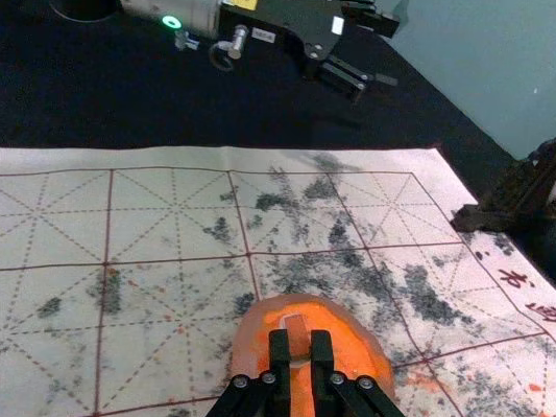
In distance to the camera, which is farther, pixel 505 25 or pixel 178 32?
pixel 505 25

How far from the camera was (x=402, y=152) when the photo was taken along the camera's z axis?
0.458 meters

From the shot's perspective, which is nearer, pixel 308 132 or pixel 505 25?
pixel 308 132

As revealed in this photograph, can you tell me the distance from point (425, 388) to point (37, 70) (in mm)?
480

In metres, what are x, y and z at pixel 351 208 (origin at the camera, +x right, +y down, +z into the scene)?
(0.065, 0.000, 0.368)

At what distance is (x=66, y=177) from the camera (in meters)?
0.331

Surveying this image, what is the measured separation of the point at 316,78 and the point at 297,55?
0.023 m

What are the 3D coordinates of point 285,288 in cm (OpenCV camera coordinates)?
(0.5, 5.6, 28.8)

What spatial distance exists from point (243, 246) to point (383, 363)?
12.9cm

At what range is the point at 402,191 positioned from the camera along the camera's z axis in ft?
1.321

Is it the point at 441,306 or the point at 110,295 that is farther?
the point at 441,306

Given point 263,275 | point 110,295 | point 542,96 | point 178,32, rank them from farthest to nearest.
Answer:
point 542,96, point 178,32, point 263,275, point 110,295

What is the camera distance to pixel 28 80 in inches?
16.79

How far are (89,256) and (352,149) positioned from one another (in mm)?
282

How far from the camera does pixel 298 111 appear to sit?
0.484m

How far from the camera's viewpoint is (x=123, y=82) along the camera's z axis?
459mm

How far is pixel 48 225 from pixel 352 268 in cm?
22.4

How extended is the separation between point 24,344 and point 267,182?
0.221 meters

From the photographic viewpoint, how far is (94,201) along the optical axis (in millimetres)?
316

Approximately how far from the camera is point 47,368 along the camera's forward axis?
220 mm

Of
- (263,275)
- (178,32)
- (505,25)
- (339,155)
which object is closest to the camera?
(263,275)

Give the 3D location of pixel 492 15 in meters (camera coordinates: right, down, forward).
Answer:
(0.278, -0.250, 0.526)

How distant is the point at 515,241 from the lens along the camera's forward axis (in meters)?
0.373
